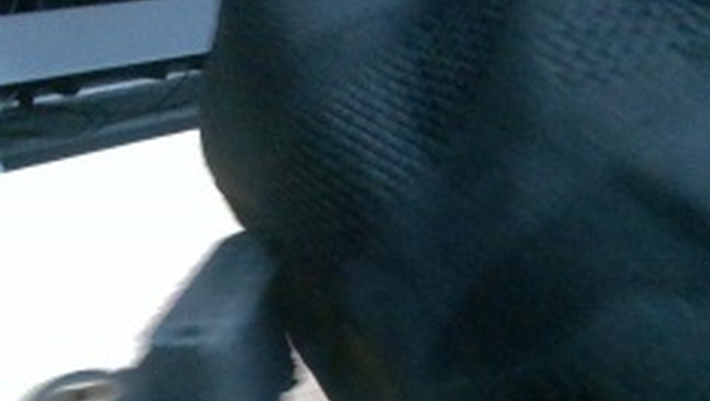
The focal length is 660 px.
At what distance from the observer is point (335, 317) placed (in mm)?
84

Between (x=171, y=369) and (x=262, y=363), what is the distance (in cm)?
1.4

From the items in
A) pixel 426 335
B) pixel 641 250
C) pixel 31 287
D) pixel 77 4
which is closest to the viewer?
pixel 641 250

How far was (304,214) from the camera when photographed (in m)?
0.097

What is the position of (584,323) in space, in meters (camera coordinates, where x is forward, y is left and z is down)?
(0.062, -0.022, 0.012)

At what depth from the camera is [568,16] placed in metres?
0.080

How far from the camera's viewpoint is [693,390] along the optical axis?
58 millimetres

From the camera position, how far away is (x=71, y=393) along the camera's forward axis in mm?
77

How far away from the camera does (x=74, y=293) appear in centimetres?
35.5

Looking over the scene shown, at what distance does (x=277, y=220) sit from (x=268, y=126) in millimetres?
18

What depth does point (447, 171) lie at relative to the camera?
72 millimetres

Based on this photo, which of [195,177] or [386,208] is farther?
[195,177]

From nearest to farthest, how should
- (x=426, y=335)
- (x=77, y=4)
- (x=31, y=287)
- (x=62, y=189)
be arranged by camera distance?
(x=426, y=335) < (x=31, y=287) < (x=62, y=189) < (x=77, y=4)

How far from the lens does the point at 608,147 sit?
0.062m

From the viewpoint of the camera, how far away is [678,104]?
0.071 meters

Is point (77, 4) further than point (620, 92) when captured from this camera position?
Yes

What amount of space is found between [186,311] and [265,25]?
0.138 feet

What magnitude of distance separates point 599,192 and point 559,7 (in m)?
0.029

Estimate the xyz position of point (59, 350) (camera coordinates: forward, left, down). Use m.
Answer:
(0.316, 0.139, 0.072)

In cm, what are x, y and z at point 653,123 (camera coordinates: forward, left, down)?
(6.4, -3.0, -0.8)

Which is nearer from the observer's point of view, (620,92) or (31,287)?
(620,92)

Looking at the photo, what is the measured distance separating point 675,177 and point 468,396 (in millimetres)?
35

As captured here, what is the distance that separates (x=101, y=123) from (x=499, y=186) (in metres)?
2.072
